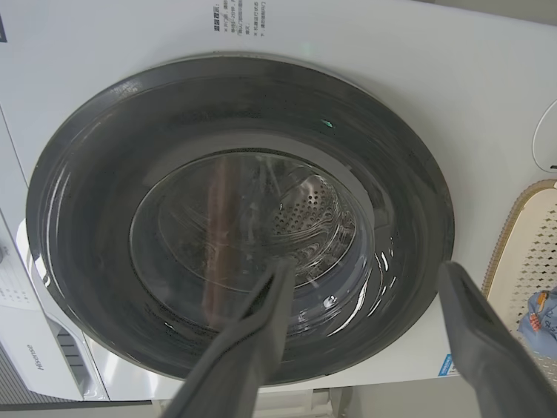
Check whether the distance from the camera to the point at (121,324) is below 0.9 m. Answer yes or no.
yes
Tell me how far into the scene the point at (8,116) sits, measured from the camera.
0.394 m
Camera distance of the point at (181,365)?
0.532 m
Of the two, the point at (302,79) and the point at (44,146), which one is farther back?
the point at (44,146)
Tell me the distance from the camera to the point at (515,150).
0.394 m
